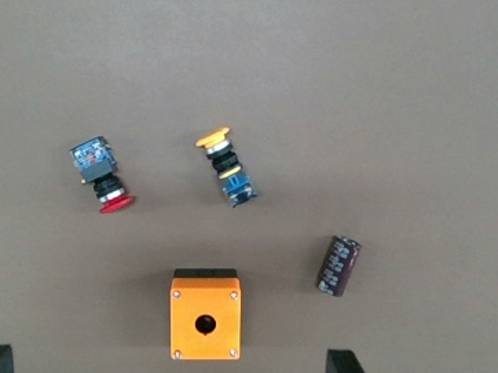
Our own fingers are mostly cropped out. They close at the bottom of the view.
Would moving the gripper 200 mm in its pointing direction leave it still before the small dark cylinder at (340, 264)?
Yes.

From the tips of the fingers, how far is it to the red-capped button at (101, 175)? Roughly is fine.
Around 410 mm.

Gripper-to-yellow-capped button at (229, 167) alignment offset, please. Roughly is fine.
35 mm right; 15 mm up.

Find the left/right offset of the small dark cylinder at (340, 264) relative to the tips of the gripper. Roughly is fine.
157 mm right.

